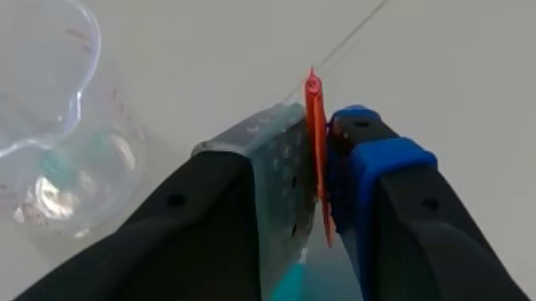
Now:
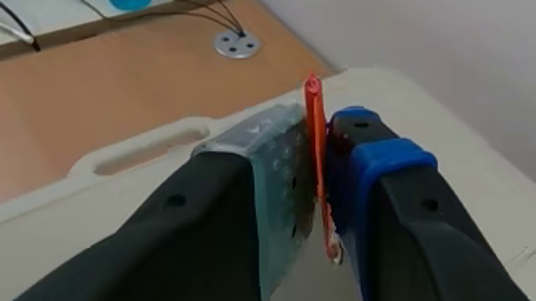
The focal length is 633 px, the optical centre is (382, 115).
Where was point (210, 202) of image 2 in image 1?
on the gripper
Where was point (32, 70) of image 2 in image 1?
out of view
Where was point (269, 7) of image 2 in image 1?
out of view
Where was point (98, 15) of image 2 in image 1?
out of view
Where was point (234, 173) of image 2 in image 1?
on the gripper
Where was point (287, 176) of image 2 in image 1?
on the gripper
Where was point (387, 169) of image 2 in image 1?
on the gripper
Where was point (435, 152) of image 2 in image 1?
out of view
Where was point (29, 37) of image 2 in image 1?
out of view
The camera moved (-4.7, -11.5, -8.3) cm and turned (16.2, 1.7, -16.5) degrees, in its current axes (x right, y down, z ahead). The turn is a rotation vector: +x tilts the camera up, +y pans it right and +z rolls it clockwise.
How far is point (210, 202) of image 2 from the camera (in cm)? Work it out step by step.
Match in image 1: it moves with the camera, so can't triangulate
Depth by eye: about 9.0 cm
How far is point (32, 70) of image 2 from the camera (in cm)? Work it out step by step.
Match in image 1: out of view, so can't triangulate
Depth by eye: about 90.1 cm
